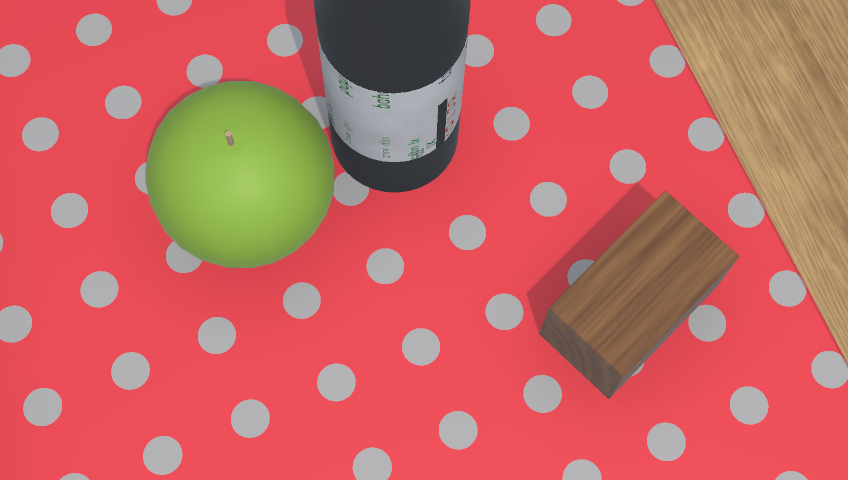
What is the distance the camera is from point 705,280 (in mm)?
616

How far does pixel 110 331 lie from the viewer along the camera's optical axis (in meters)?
0.654

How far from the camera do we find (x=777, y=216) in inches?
63.57

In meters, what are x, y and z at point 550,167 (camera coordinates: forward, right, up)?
(0.680, 0.059, 0.034)

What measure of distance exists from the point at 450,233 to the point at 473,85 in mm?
75

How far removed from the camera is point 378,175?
65.6 centimetres

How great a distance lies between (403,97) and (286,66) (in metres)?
0.139

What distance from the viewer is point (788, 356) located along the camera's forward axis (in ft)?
2.146

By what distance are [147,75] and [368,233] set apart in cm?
13.2

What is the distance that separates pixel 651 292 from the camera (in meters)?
0.614

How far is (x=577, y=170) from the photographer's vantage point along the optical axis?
2.231 ft

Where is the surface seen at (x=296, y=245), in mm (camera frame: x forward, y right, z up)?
(628, -55, -2)

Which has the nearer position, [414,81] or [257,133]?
[414,81]

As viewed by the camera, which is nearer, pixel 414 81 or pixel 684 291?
pixel 414 81

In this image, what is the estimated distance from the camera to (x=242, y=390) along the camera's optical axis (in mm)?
646

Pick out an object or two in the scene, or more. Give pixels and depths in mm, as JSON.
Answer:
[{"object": "block", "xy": [637, 294], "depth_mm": 614}]

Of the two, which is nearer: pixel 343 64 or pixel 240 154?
pixel 343 64

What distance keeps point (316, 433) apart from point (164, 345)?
3.13 inches
